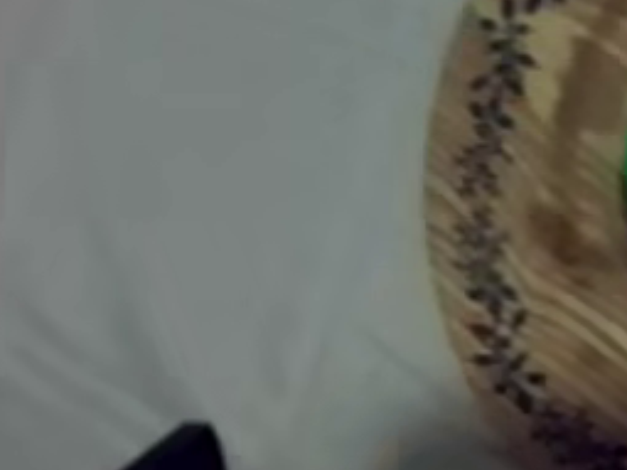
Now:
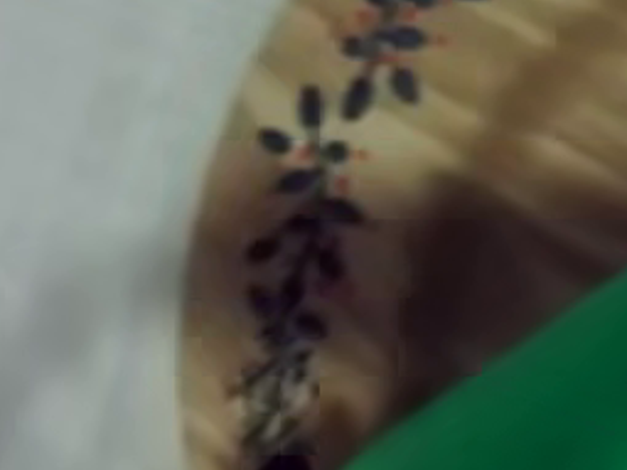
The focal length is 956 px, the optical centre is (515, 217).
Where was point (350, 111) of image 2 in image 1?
[529, 9]
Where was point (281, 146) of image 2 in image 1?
[492, 27]
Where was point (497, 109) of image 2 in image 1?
[606, 5]
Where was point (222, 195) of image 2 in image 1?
[456, 57]
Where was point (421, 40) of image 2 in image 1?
out of view
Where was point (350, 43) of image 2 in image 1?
out of view
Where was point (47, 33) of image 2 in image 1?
out of view
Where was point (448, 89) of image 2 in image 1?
out of view
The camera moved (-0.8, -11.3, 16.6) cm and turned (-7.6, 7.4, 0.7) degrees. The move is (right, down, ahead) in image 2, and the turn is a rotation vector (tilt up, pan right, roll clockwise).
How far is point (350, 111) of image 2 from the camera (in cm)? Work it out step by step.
In image 1: (529, 9)
Lens distortion: small
Without the rotation = (529, 9) rotated by (7.6, -7.4, -0.7) degrees = (400, -130)
Shift in y = -130 - 111 = -241 px
Pixels from centre = -130 - 217 = -347 px
Depth = (focal length × move down - pixels from centre × move ahead) / shift = (956 × (-11.3) - (-347) × 16.6) / (-241) = (-10802.8 - (-5760.2)) / (-241) = -5042.6 / (-241) = 20.9 cm
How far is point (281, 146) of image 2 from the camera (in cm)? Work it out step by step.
In image 1: (492, 27)
Lens distortion: small
Without the rotation = (492, 27) rotated by (7.6, -7.4, -0.7) degrees = (361, -111)
Shift in y = -111 - 146 = -257 px
Pixels from centre = -111 - 217 = -328 px
Depth = (focal length × move down - pixels from centre × move ahead) / shift = (956 × (-11.3) - (-328) × 16.6) / (-257) = (-10802.8 - (-5444.8)) / (-257) = -5358 / (-257) = 20.8 cm
